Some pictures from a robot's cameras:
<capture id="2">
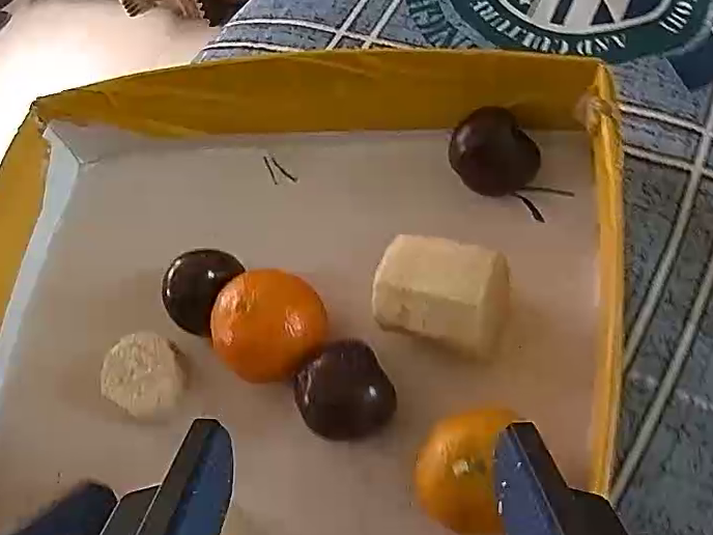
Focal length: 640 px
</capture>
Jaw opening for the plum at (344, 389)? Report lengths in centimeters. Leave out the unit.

2.7

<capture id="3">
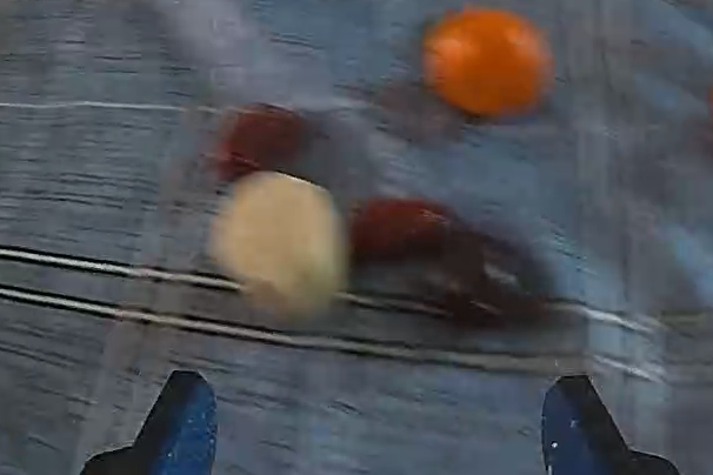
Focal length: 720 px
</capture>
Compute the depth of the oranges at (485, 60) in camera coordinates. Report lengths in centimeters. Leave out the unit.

23.4

